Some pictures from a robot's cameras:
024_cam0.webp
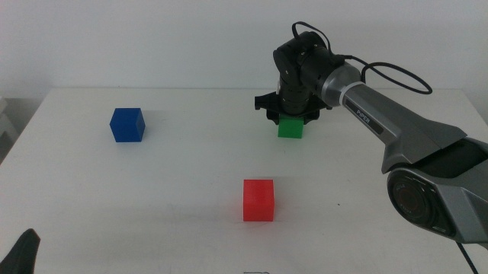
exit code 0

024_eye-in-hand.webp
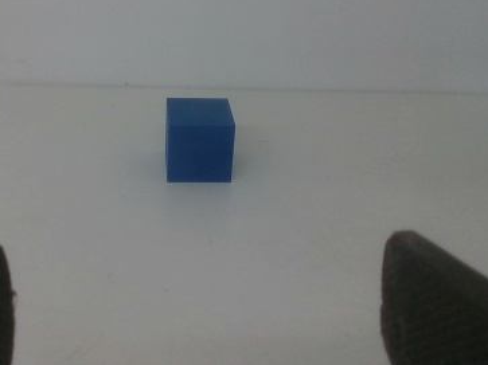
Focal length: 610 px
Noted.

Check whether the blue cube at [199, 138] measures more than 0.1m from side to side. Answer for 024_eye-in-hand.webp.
No.

